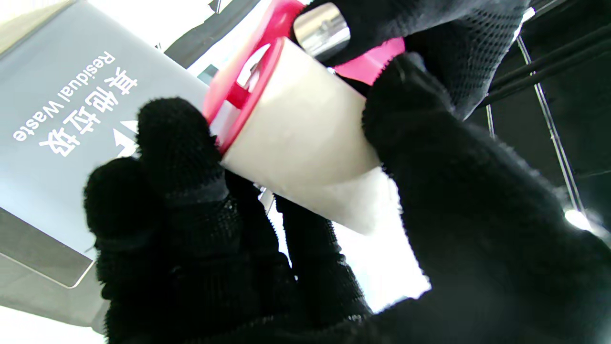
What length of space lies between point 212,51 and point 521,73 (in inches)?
140.87

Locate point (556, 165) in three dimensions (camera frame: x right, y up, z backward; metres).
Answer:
(2.360, 0.098, -2.335)

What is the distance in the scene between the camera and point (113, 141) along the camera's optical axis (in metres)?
0.231

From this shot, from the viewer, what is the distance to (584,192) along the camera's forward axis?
209.2cm

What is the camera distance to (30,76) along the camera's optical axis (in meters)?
0.210

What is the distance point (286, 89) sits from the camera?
8.0 centimetres

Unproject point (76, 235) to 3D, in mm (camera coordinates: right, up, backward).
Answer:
(-182, -49, -214)

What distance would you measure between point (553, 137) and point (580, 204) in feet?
2.209

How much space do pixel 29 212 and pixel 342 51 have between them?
0.869 feet

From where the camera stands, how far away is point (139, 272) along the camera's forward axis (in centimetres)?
7.7

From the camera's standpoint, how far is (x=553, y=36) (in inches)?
110.36

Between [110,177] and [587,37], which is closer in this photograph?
[110,177]

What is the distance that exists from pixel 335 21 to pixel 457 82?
0.070 meters

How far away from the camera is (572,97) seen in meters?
2.404

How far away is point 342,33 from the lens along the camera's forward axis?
0.267 ft

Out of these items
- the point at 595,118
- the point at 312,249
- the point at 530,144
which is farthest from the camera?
the point at 530,144

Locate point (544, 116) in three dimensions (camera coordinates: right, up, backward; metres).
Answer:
(2.456, 0.589, -2.545)

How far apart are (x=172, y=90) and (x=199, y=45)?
473 millimetres

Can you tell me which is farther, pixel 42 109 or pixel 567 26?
pixel 567 26

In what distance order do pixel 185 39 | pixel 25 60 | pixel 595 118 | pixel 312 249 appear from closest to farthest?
pixel 312 249 < pixel 25 60 < pixel 185 39 < pixel 595 118

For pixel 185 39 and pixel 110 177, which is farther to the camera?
pixel 185 39

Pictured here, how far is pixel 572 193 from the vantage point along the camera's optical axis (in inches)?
84.18
